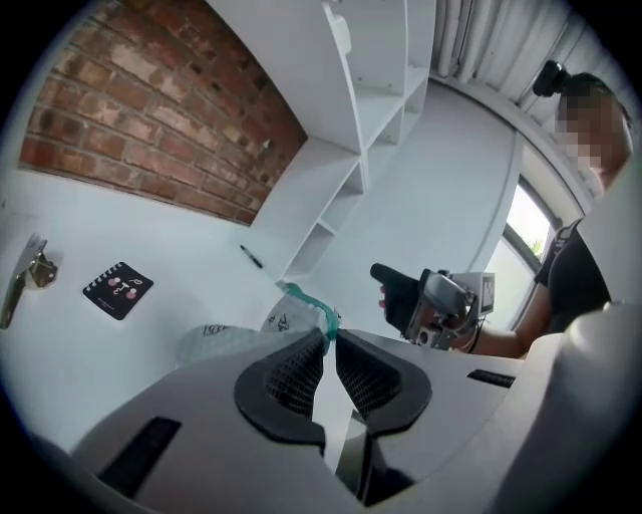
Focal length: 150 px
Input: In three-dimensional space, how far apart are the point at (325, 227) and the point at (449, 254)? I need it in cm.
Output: 75.1 cm
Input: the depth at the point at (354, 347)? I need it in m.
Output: 0.080 m
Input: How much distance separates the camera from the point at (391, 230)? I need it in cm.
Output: 82.7 cm
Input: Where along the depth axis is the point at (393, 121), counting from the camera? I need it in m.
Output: 0.521 m
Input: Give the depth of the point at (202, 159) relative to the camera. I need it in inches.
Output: 12.9 in
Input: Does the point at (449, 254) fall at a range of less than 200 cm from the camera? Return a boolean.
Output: true
